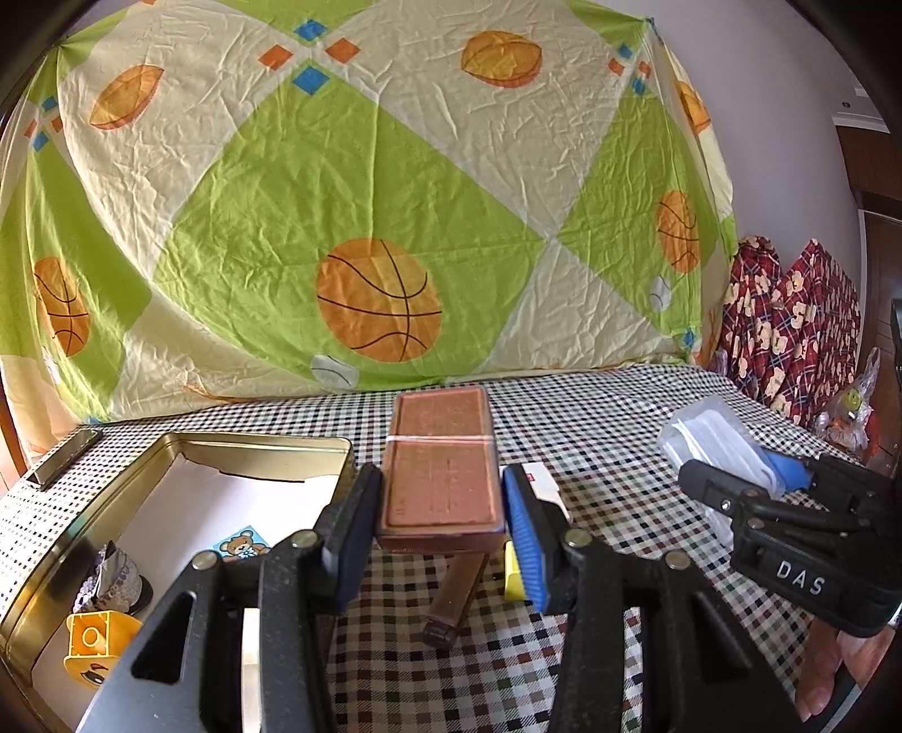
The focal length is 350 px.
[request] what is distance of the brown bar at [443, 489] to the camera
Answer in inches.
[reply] 4 inches
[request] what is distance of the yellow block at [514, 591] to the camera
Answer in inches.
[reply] 7 inches
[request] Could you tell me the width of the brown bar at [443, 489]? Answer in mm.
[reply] 40 millimeters
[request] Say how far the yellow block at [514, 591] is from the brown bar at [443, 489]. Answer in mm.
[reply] 107 millimeters
